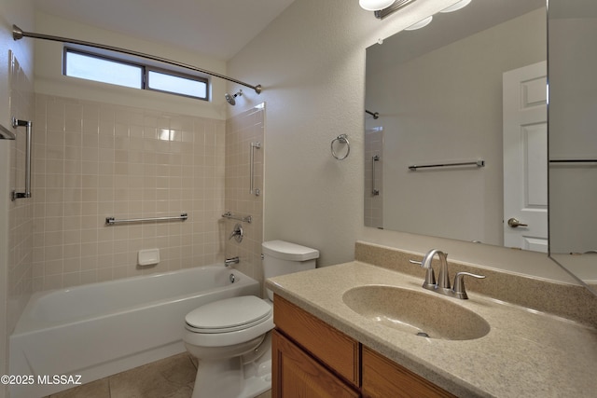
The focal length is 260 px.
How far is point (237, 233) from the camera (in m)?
2.572
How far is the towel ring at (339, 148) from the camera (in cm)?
148.2
